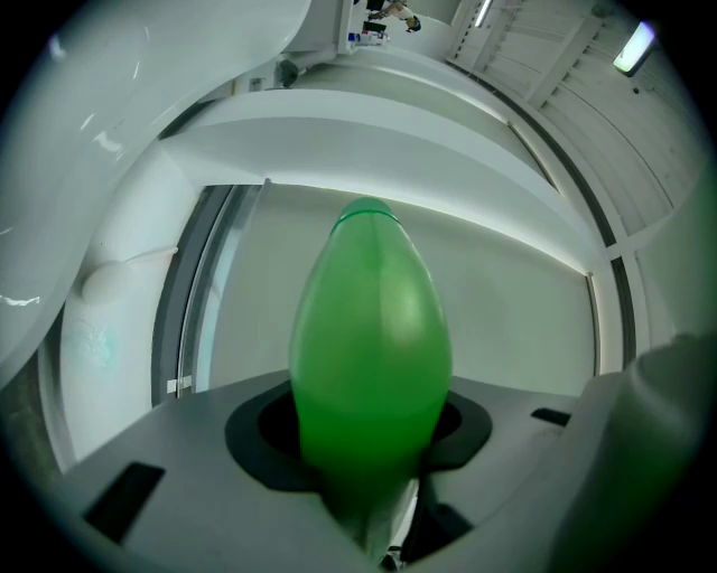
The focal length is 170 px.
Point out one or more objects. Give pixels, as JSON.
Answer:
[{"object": "bottle", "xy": [372, 369]}]

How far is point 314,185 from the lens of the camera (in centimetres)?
40.8

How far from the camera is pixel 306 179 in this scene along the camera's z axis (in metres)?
0.400
